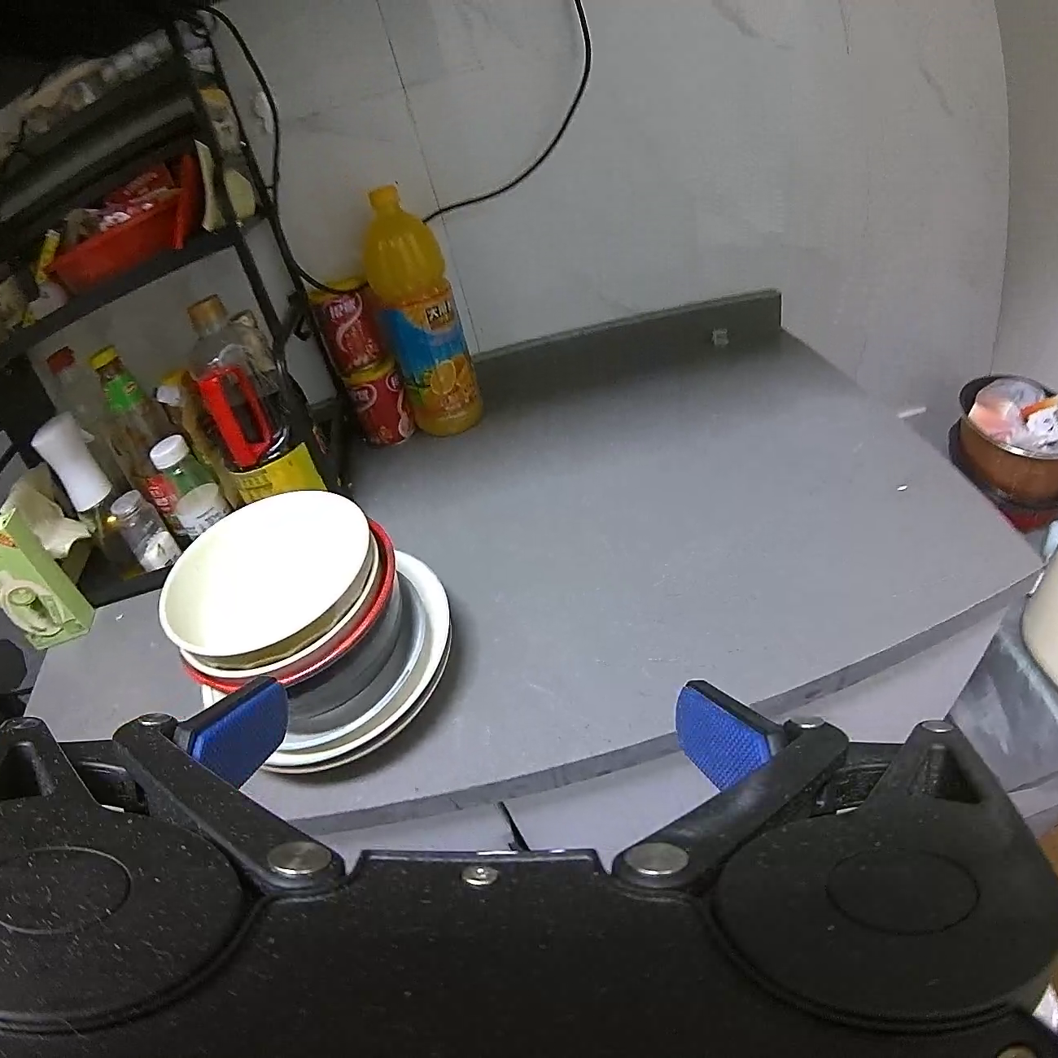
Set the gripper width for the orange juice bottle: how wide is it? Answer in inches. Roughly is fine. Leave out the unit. 3
